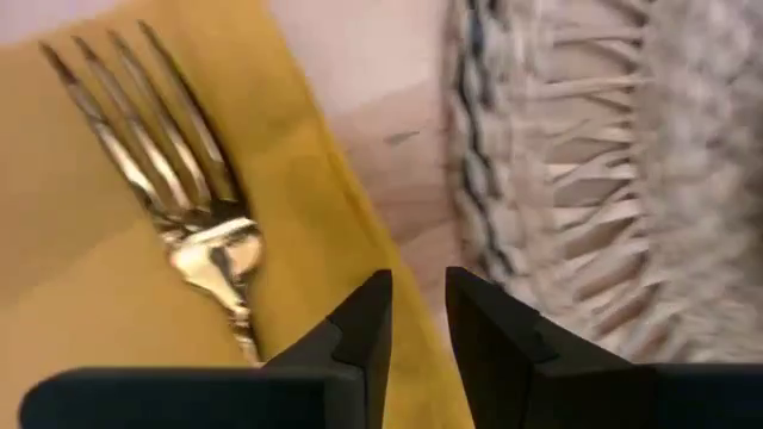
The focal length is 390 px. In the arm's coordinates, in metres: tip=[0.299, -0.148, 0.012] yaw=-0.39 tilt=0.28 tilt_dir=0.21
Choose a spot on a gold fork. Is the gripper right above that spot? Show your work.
Gold fork: pixel (197, 203)
Going straight down, the gripper lands at: (407, 271)
Offset right in the picture ≈ -0.061 m
Offset up in the picture ≈ 0.024 m
Picture right, in the arm's axes = (cos(yaw), sin(yaw)) = (cos(-0.39), sin(-0.39)) = (0.925, -0.380)
Picture up, in the arm's axes = (-sin(yaw), cos(yaw)) = (0.380, 0.925)
Move = offset right × picture right + offset up × picture up = -0.061 × (0.925, -0.380) + 0.024 × (0.380, 0.925) = (-0.047, 0.045) m
New position = tip + move = (0.299, -0.148) + (-0.047, 0.045) = (0.252, -0.103) m
Distance to move = √((-0.047)² + 0.045²) = 0.065 m
Lined up (within 0.02 m)? 0.065 ≥ 0.02, so no
